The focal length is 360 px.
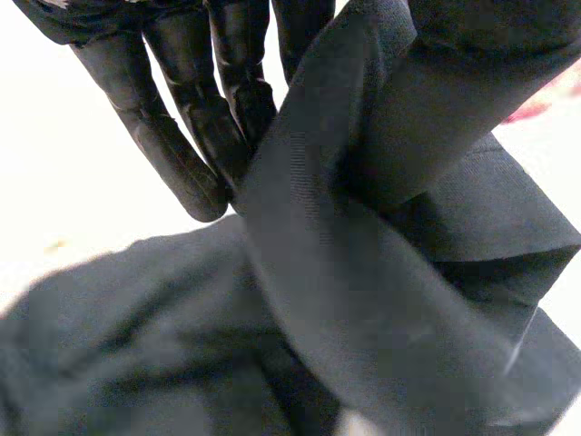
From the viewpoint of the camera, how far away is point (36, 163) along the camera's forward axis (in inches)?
21.47

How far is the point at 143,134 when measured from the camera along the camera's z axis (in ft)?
0.40
